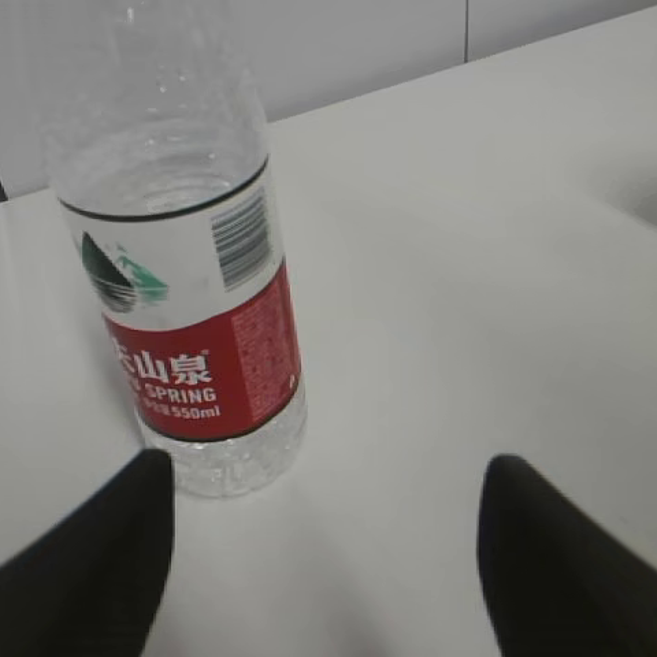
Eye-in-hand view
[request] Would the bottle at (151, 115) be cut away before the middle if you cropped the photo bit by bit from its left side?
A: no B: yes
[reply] B
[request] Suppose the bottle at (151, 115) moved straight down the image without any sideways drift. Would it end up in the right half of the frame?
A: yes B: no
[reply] B
